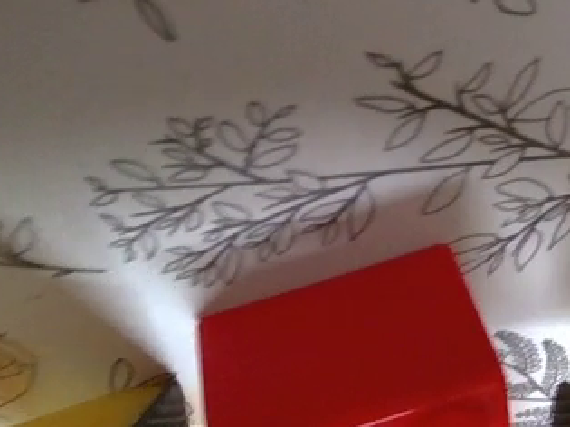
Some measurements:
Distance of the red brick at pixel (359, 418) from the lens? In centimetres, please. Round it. I'd estimate 7 cm.
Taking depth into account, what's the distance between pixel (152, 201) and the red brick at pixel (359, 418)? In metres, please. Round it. It comes to 0.03 m.
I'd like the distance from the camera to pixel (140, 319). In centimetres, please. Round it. 8 cm, roughly.
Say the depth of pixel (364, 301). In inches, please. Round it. Looks like 3 in.
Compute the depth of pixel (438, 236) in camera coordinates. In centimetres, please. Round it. Roughly 8 cm from the viewpoint.
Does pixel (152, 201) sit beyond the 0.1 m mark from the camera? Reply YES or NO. NO
